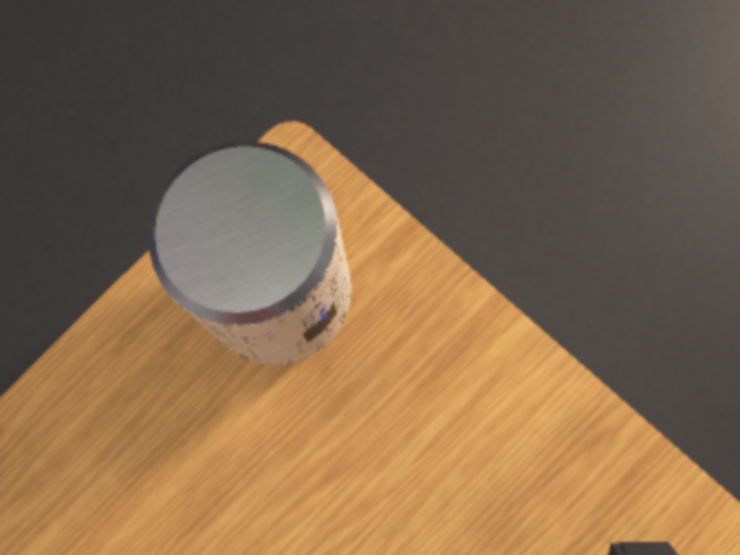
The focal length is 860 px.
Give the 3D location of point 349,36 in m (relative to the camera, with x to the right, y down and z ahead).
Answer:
(-0.012, -0.128, 0.466)

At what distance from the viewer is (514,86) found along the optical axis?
1.493 feet

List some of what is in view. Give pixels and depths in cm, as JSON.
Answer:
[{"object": "can", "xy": [252, 252], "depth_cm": 32.3}]

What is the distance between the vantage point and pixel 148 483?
1.346 ft

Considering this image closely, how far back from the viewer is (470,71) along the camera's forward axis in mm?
458

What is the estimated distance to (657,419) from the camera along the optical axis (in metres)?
0.413

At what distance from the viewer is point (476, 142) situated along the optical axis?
44.9 cm

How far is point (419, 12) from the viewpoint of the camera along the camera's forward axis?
46.8 cm

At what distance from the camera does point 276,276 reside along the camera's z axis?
1.051 ft

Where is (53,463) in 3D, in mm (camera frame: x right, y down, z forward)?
(-159, 94, 414)

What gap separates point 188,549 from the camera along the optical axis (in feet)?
1.320
